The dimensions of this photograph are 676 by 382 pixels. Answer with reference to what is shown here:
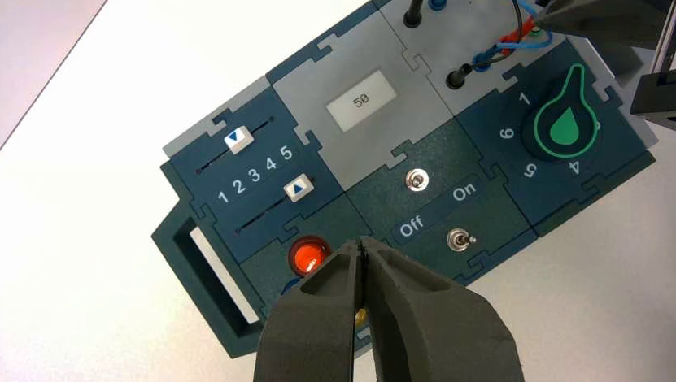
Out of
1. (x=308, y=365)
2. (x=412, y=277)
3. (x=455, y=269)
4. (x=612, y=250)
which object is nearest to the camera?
(x=308, y=365)

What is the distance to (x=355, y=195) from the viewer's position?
0.277 metres

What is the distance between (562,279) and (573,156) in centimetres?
17.1

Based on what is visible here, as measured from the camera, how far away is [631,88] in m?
0.271

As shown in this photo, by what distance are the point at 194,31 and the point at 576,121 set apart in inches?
14.08

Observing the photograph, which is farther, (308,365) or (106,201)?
(106,201)

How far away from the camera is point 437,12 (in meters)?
0.272

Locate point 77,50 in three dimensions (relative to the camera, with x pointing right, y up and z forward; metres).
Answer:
(-0.276, 0.149, 0.369)

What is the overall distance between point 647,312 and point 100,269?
1.859ft

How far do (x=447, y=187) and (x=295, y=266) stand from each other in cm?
13.2

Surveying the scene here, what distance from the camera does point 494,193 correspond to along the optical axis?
0.271 meters

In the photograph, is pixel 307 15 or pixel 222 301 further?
pixel 307 15

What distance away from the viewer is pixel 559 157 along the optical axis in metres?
0.247

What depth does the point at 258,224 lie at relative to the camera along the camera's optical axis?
0.923 ft

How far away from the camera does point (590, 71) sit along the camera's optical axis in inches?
10.40

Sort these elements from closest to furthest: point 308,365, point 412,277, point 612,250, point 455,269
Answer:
point 308,365 < point 412,277 < point 455,269 < point 612,250

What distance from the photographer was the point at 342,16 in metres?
0.358

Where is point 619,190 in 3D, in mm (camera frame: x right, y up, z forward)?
(282, 0, 351)

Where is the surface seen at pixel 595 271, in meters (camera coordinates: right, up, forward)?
(0.261, -0.081, 0.355)

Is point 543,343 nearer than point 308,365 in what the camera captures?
No

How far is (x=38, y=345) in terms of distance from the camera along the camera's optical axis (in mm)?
372

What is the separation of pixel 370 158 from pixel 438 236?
0.266ft

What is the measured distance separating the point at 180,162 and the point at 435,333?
0.265 m
